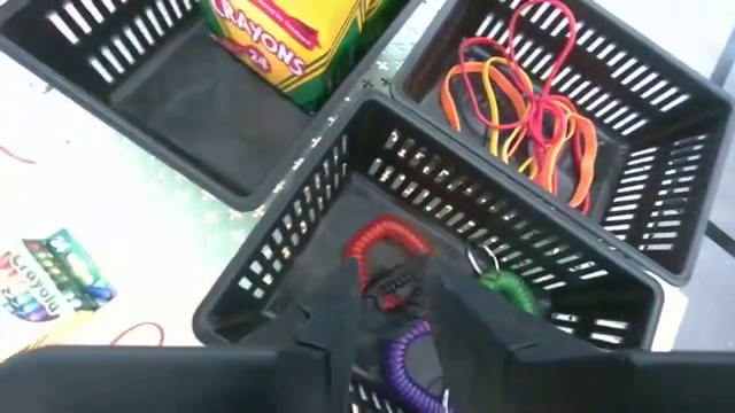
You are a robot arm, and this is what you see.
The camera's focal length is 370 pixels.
Query: From the fingertips, how far forward (along the gripper axis) is the purple coil?
Result: 1.3 inches
Query: Does the purple coil appear on the left or right relative to the tool tip?
Result: right
Query: Vertically, in the tool's frame, how far is it from the tool tip's line to the purple coil?
Result: 3.3 inches down
